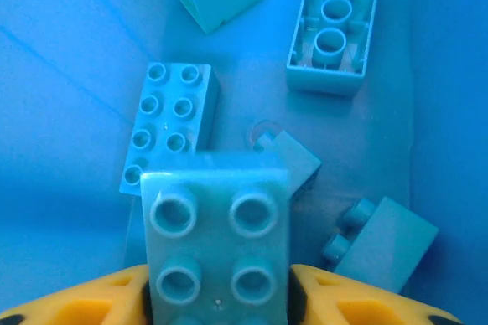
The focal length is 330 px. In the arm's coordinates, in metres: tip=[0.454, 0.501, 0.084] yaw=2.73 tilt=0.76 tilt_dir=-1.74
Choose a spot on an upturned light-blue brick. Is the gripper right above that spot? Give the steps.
Upturned light-blue brick: at (333, 25)
Where the gripper would land: (224, 279)
Offset right in the picture ≈ 0.041 m
Offset up in the picture ≈ 0.100 m
Picture right, in the arm's axes = (cos(yaw), sin(yaw)) = (cos(2.73), sin(2.73)) = (-0.916, 0.400)
Picture up, in the arm's axes = (-sin(yaw), cos(yaw)) = (-0.400, -0.916)
Move = offset right * picture right + offset up * picture up = 0.041 * (-0.916, 0.400) + 0.100 * (-0.400, -0.916) = (-0.078, -0.075) m
Goal = tip + move = (0.454, 0.501) + (-0.078, -0.075) = (0.376, 0.426) m
Distance to move = sqrt((-0.078)^2 + (-0.075)^2) = 0.108 m
Lined up (within 0.02 m)? 0.108 >= 0.02, so no
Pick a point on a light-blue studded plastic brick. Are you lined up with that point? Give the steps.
Light-blue studded plastic brick: at (218, 234)
Where the gripper would land: (224, 279)
Offset right in the picture ≈ 0.004 m
Offset up in the picture ≈ 0.011 m
Picture right, in the arm's axes = (cos(yaw), sin(yaw)) = (cos(2.73), sin(2.73)) = (-0.916, 0.400)
Picture up, in the arm's axes = (-sin(yaw), cos(yaw)) = (-0.400, -0.916)
Move = offset right * picture right + offset up * picture up = 0.004 * (-0.916, 0.400) + 0.011 * (-0.400, -0.916) = (-0.008, -0.008) m
Goal = tip + move = (0.454, 0.501) + (-0.008, -0.008) = (0.446, 0.493) m
Distance to move = sqrt((-0.008)^2 + (-0.008)^2) = 0.011 m
Lined up (within 0.02 m)? 0.011 < 0.02, so yes
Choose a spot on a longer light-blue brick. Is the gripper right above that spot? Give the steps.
Longer light-blue brick: at (169, 126)
Where the gripper would land: (224, 279)
Offset right in the picture ≈ -0.030 m
Offset up in the picture ≈ 0.060 m
Picture right, in the arm's axes = (cos(yaw), sin(yaw)) = (cos(2.73), sin(2.73)) = (-0.916, 0.400)
Picture up, in the arm's axes = (-sin(yaw), cos(yaw)) = (-0.400, -0.916)
Move = offset right * picture right + offset up * picture up = -0.030 * (-0.916, 0.400) + 0.060 * (-0.400, -0.916) = (0.003, -0.067) m
Goal = tip + move = (0.454, 0.501) + (0.003, -0.067) = (0.457, 0.434) m
Distance to move = sqrt(0.003^2 + (-0.067)^2) = 0.067 m
Lined up (within 0.02 m)? 0.067 >= 0.02, so no
